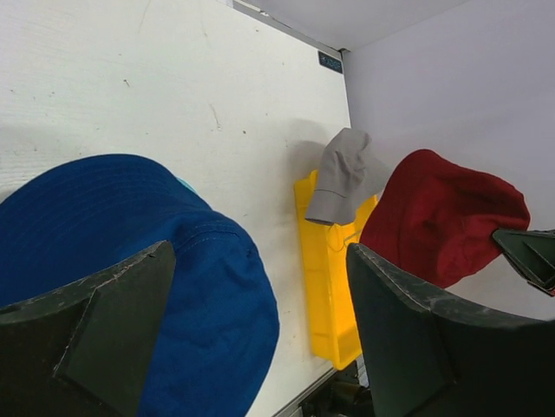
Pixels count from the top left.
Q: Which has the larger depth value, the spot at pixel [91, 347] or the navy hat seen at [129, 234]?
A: navy hat seen at [129, 234]
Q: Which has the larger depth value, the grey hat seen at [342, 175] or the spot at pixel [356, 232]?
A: spot at pixel [356, 232]
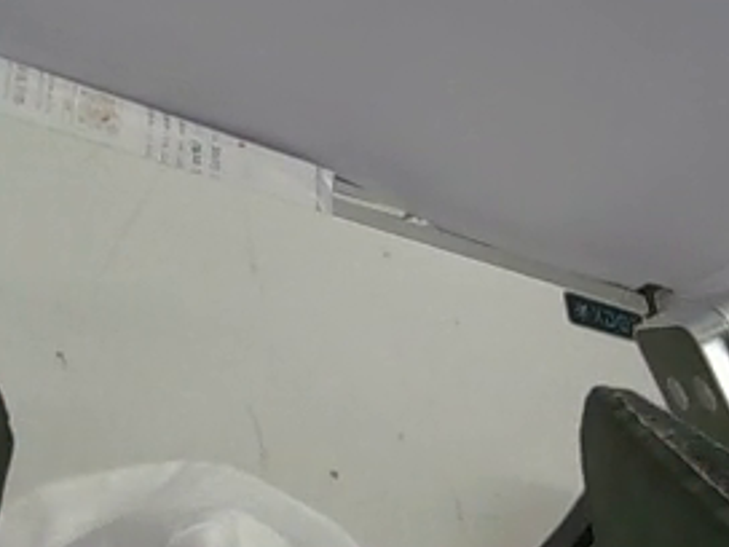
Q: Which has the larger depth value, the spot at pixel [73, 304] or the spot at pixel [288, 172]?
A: spot at pixel [288, 172]
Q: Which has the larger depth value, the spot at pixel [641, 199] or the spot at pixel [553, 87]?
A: spot at pixel [641, 199]
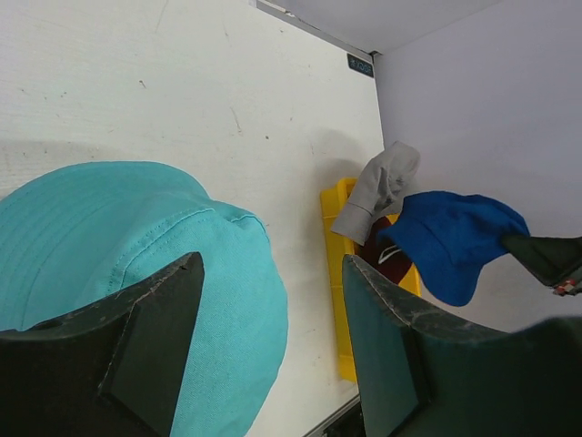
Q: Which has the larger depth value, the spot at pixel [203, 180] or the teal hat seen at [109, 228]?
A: spot at pixel [203, 180]
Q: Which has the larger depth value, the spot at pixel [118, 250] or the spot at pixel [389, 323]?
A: spot at pixel [118, 250]
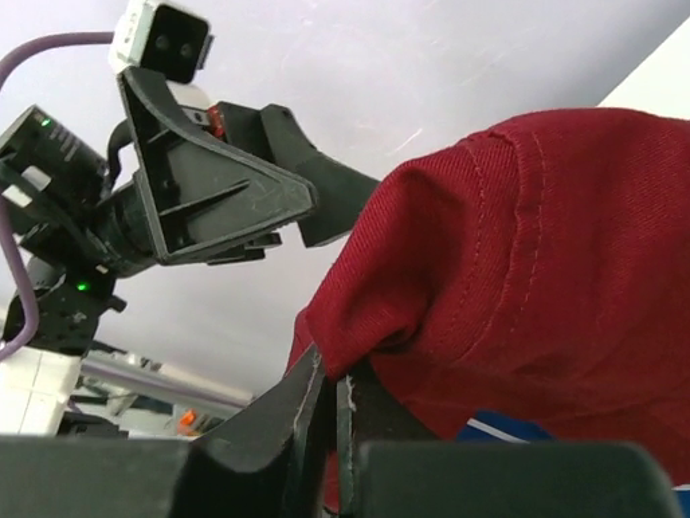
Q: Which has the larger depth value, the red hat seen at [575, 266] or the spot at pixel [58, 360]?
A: spot at pixel [58, 360]
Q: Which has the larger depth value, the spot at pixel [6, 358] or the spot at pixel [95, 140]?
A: spot at pixel [95, 140]
